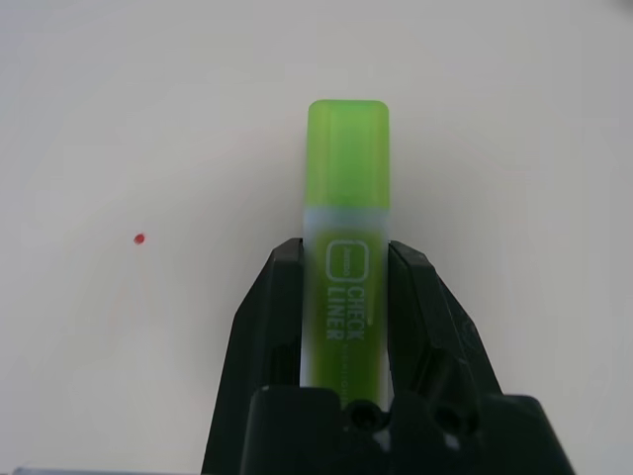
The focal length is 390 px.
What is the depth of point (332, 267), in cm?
10.5
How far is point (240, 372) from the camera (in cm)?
7.3
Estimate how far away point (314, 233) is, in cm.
10.7
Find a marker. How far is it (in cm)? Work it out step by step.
Pixel: (346, 213)
Opposite edges: (304, 253), (386, 254)
Span in the image = sqrt((386 - 304)^2 + (254 - 253)^2) = 82 px
Actual span ≈ 2.2 cm
Distance from the camera = focal length * actual span / span in the image = 390 * 2.2 / 82 = 10.5 cm
